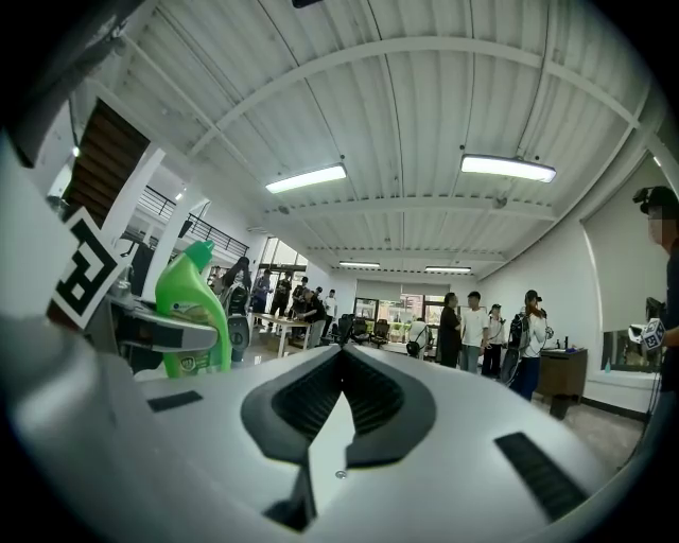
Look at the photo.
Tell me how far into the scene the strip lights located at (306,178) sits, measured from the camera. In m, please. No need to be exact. ~1.9 metres
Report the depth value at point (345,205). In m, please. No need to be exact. ~2.8 metres
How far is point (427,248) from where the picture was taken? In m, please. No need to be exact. ~3.9 metres
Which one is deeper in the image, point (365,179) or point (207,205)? point (207,205)
